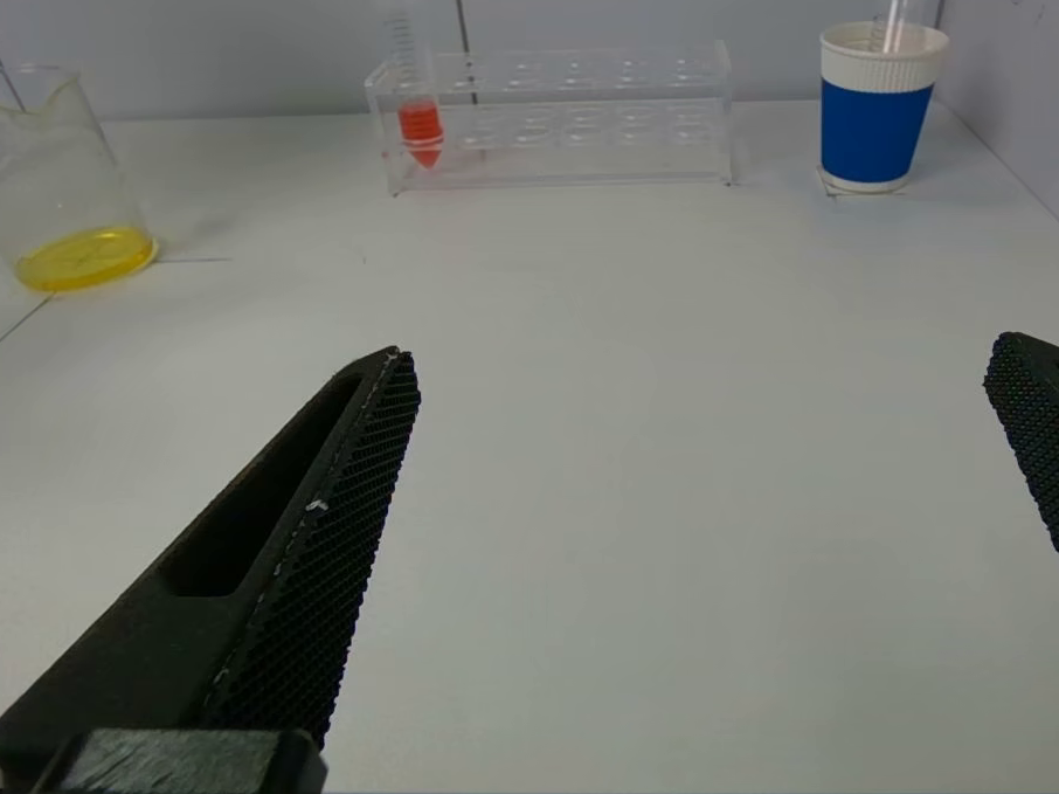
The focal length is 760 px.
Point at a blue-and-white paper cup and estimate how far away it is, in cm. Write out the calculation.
Pixel: (874, 83)
Edges: (884, 53), (884, 191)
Span in pixels = 191 − 53 = 138 px
Actual span ≈ 8.6 cm
Depth = focal length × actual span / span in pixels = 760 × 8.6 / 138 = 47.4 cm
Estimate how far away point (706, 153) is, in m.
0.536
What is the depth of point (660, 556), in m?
0.271
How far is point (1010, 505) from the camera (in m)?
0.285
